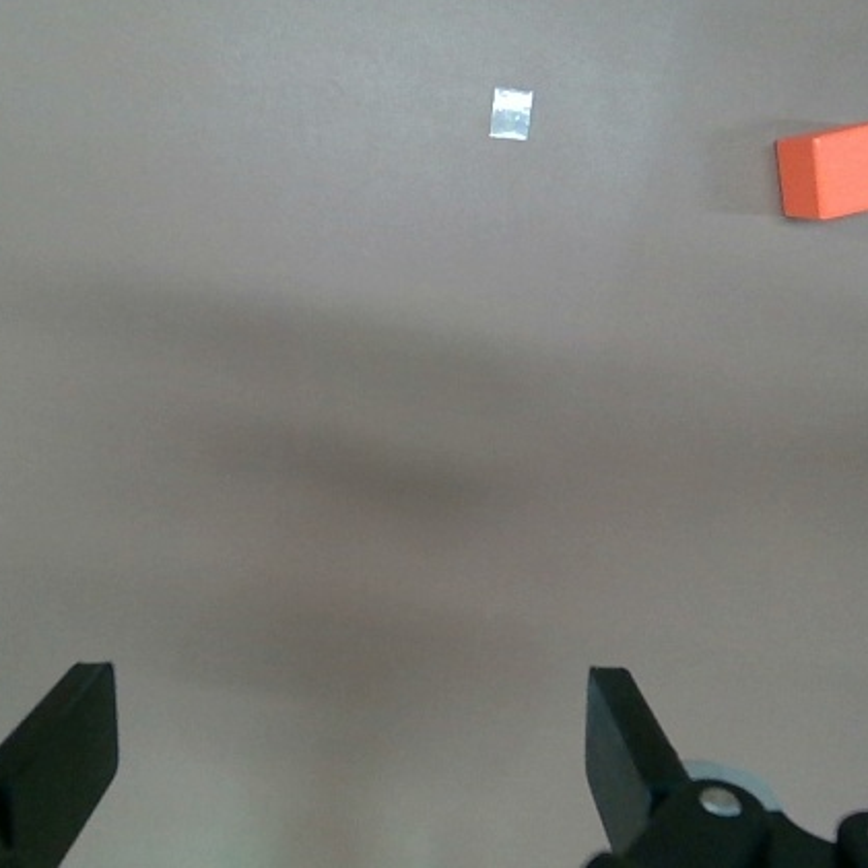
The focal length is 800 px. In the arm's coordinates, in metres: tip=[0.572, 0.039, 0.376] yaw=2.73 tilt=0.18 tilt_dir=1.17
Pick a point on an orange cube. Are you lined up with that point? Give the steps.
Orange cube: at (840, 172)
Spot straight below the gripper: (387, 321)
Error right in the picture ≈ 0.271 m
Error up in the picture ≈ 0.093 m
Picture right, in the arm's axes = (cos(yaw), sin(yaw)) = (cos(2.73), sin(2.73)) = (-0.916, 0.400)
Picture up, in the arm's axes = (-sin(yaw), cos(yaw)) = (-0.400, -0.916)
Move = error right × picture right + error up × picture up = 0.271 × (-0.916, 0.400) + 0.093 × (-0.400, -0.916) = (-0.285, 0.023) m
New position = tip + move = (0.572, 0.039) + (-0.285, 0.023) = (0.287, 0.062) m
Distance to move = √((-0.285)² + 0.023²) = 0.286 m
Lined up (within 0.02 m)? 0.286 ≥ 0.02, so no
